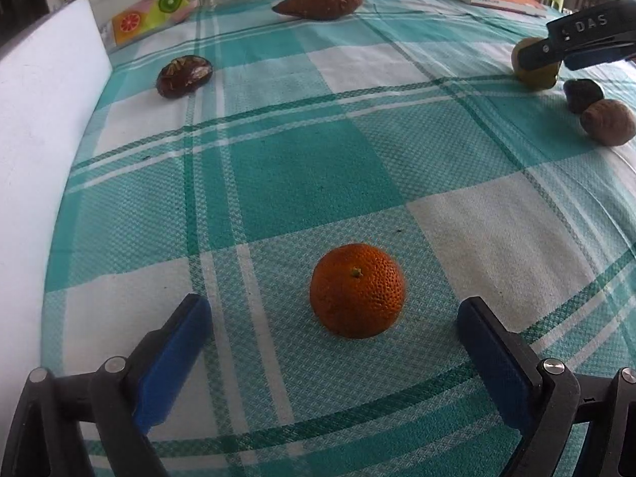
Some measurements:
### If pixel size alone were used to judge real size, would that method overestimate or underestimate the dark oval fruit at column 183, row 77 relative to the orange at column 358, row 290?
underestimate

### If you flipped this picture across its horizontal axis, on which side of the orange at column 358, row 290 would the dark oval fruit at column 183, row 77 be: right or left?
left

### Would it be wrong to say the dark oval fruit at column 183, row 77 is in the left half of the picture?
no

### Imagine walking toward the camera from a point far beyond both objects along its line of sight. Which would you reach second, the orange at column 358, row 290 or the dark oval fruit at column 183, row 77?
the orange

